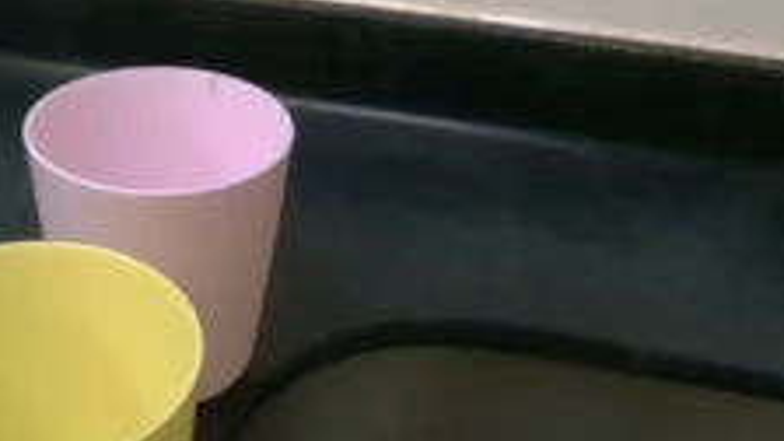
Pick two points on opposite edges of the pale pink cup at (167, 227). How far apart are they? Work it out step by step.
Real span ≈ 6.7 cm
Opposite edges: (35, 202), (272, 248)
Apparent span = √((272 - 35)² + (248 - 202)²) = 241 px
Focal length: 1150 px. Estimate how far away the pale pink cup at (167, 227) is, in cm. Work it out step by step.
Distance = focal length · real span / apparent span = 1150 · 6.7 / 241 = 32.0 cm
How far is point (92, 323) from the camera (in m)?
0.271
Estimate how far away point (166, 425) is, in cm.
22.8
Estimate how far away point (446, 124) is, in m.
0.500
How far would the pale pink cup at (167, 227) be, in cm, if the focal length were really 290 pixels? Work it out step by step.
Distance = focal length · real span / apparent span = 290 · 6.7 / 241 = 8.1 cm
